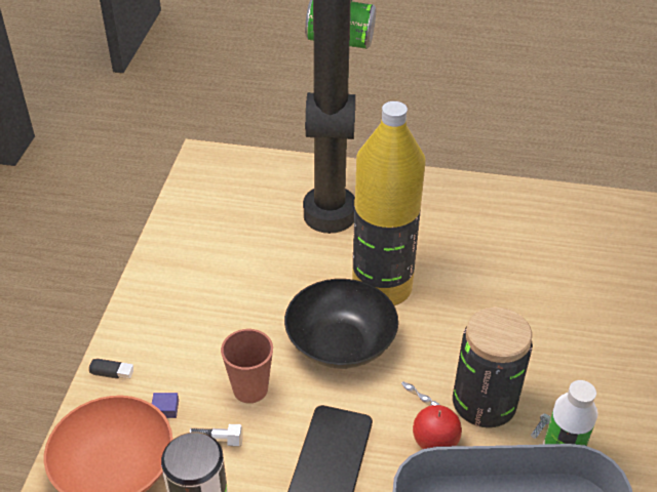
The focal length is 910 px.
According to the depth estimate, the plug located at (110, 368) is 118.4 centimetres from the camera.
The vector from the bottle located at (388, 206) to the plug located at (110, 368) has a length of 41.8 centimetres.
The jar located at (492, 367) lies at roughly 105.3 centimetres from the camera.
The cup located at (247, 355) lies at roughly 117.1 centimetres from the camera.
